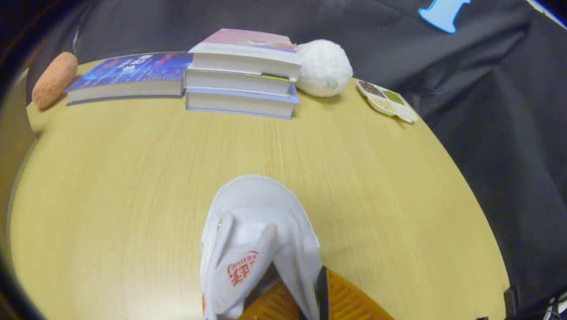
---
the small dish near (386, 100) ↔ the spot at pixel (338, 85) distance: 181 mm
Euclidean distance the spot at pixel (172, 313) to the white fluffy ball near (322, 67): 429 mm
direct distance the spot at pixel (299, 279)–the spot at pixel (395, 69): 802 mm
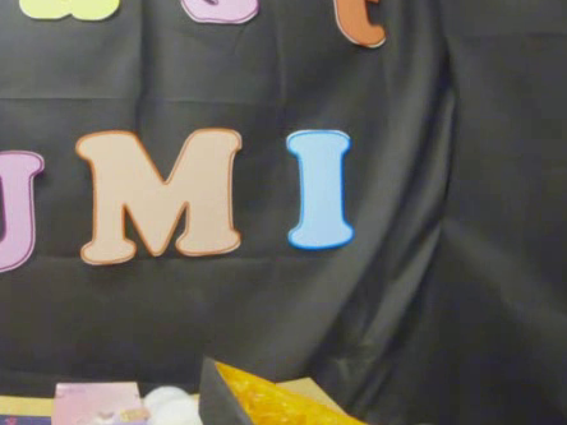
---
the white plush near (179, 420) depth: 607 mm
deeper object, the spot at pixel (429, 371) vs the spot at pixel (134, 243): the spot at pixel (429, 371)
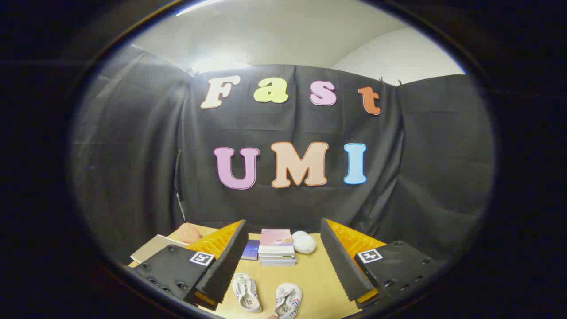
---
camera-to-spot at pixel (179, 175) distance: 865 mm
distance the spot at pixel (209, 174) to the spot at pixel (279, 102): 732 mm
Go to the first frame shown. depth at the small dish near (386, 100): 486 mm
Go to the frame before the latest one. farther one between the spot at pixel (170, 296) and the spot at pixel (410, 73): the spot at pixel (410, 73)
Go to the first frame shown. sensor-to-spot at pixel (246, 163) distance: 257 mm
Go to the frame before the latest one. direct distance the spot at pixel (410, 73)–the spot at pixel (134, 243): 915 mm
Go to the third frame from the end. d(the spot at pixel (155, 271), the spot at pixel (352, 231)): 200 mm
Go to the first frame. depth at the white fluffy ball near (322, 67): 353 mm
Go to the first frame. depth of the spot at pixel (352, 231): 211 mm
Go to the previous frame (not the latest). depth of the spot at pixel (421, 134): 1111 mm
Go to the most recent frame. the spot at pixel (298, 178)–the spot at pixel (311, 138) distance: 302 mm
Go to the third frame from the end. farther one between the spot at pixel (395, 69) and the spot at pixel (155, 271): the spot at pixel (395, 69)
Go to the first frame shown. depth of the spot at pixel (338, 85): 382 mm
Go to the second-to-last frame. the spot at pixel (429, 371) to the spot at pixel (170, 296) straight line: 806 mm
